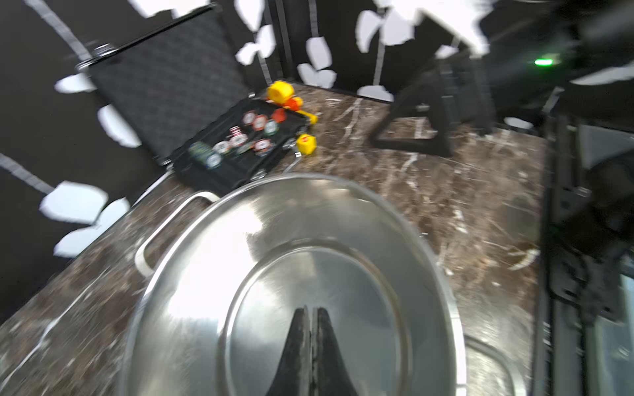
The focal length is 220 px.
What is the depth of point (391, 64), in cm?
59.7
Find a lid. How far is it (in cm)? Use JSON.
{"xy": [170, 80], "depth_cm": 46.6}
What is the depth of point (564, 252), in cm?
32.1
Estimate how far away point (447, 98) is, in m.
0.171
